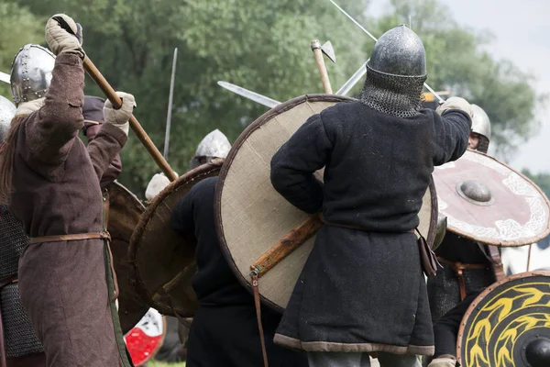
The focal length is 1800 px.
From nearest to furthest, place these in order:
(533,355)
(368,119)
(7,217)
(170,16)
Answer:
(368,119)
(7,217)
(533,355)
(170,16)

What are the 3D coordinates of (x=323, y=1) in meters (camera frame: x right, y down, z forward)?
(1.09, -4.13, 40.81)

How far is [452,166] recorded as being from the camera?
427 inches

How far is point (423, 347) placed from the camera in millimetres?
7138

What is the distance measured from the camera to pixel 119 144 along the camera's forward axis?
26.7 ft

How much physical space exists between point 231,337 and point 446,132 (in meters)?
1.58

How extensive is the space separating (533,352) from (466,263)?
41.7 inches

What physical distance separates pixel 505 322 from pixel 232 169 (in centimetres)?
298

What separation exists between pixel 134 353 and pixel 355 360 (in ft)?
24.1

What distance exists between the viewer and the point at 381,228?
23.0 ft

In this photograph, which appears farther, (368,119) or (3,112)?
(3,112)

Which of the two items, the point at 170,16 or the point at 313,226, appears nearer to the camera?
the point at 313,226

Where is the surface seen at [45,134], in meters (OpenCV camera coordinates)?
(-0.91, -0.19, 7.10)

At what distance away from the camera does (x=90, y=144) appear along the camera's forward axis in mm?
8155

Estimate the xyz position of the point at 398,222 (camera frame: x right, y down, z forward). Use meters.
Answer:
(0.48, 0.15, 7.06)

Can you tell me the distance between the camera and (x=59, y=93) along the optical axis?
7075 millimetres

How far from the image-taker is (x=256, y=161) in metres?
7.63

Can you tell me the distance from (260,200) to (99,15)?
31261 millimetres

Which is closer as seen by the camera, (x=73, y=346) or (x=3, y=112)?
(x=73, y=346)

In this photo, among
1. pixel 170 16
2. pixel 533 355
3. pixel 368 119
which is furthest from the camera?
pixel 170 16

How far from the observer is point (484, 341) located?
10032mm

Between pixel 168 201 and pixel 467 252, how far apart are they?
9.00 ft

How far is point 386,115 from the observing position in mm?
7023
